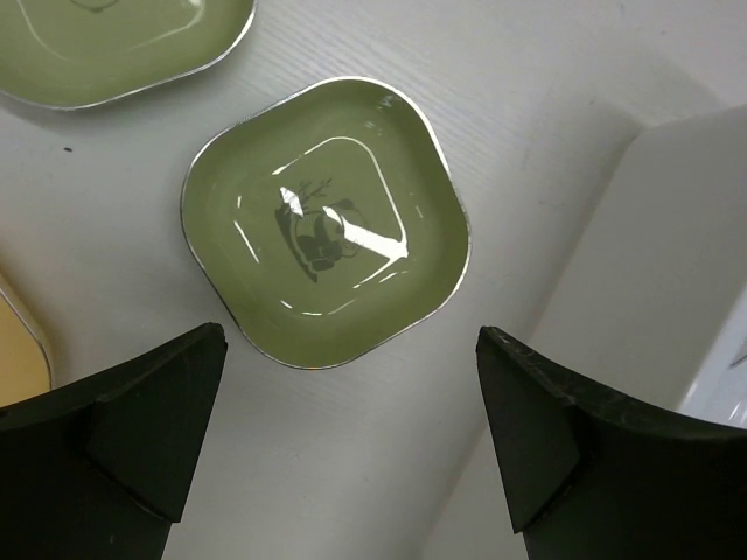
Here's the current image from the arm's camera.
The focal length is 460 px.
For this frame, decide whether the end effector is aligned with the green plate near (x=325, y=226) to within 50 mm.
no
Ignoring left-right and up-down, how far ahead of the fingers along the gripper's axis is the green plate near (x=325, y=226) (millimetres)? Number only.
123
